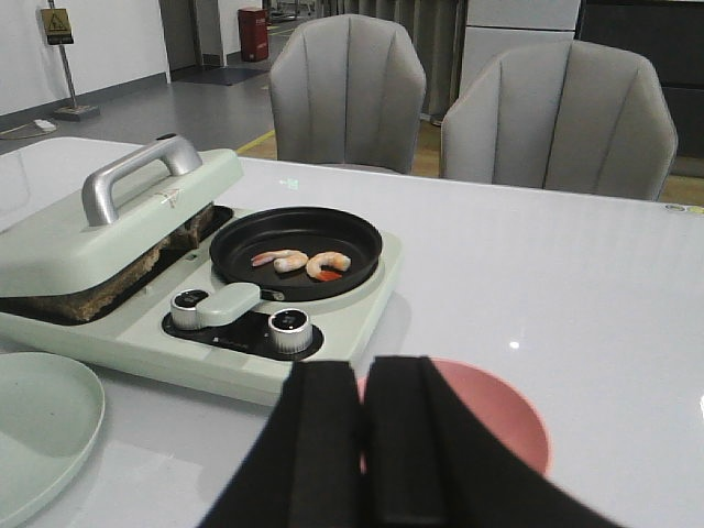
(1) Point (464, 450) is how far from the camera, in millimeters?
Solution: 79 mm
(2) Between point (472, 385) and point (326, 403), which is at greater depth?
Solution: point (472, 385)
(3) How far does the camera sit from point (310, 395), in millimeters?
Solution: 97 mm
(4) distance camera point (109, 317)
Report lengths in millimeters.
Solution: 441 mm
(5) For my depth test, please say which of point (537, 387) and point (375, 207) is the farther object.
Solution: point (375, 207)
